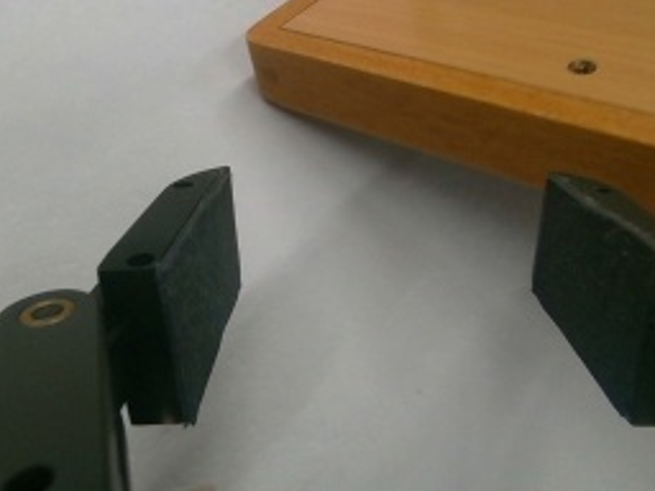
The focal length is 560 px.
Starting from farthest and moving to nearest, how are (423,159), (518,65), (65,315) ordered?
1. (423,159)
2. (518,65)
3. (65,315)

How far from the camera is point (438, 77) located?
0.382 ft

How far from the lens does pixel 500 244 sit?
0.155 metres

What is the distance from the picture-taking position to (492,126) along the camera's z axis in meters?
0.109

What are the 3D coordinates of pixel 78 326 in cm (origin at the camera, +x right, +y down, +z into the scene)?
(-3.0, 1.0, 6.8)

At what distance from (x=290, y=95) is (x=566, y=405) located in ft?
0.358

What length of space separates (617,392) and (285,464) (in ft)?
0.216

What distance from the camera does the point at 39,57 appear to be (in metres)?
0.151

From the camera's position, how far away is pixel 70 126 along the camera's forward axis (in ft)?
0.469

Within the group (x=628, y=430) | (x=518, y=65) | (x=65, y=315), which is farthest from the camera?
(x=628, y=430)

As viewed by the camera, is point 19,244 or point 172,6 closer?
point 19,244

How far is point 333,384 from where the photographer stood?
0.412ft

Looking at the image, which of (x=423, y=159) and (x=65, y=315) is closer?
(x=65, y=315)

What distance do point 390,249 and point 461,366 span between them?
1.37 inches

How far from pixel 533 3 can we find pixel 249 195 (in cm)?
9.0

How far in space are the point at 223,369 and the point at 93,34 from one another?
105 millimetres

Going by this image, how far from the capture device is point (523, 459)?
12.7 cm

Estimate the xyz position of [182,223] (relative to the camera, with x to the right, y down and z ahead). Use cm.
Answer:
(-2.1, -0.3, 8.3)

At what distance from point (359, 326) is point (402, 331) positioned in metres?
0.011

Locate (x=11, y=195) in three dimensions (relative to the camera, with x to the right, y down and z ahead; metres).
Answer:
(-0.073, -0.012, 0.130)

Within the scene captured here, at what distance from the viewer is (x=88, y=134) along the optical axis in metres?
0.143

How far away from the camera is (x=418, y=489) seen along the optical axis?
0.119m

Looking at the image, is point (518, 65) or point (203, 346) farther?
point (518, 65)
